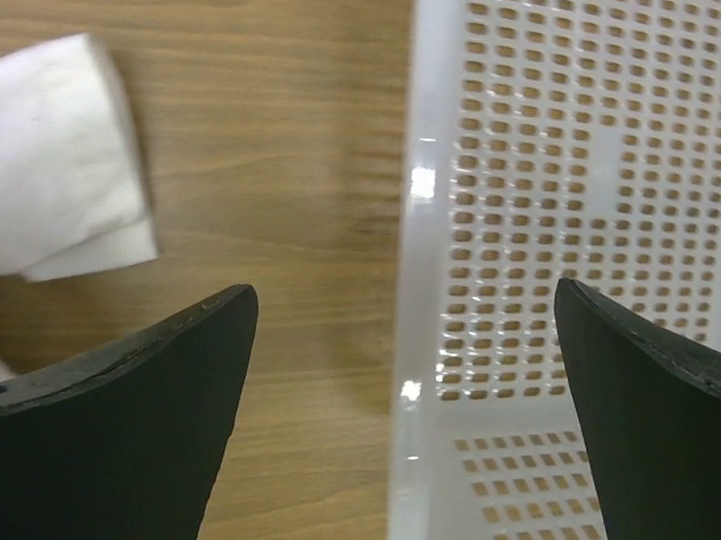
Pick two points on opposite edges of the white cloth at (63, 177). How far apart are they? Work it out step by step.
Actual size ≈ 9.2 cm
Edges: (41, 45), (79, 272)
Apparent size = √((79 - 41)² + (272 - 45)²) = 230 px
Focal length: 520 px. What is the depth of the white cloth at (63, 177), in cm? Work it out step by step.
Distance = focal length × actual size / apparent size = 520 × 9.2 / 230 = 20.8 cm
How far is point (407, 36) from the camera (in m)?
0.258
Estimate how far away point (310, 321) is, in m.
0.259
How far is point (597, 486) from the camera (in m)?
0.116
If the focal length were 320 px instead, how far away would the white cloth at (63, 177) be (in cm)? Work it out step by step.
Distance = focal length × actual size / apparent size = 320 × 9.2 / 230 = 12.8 cm
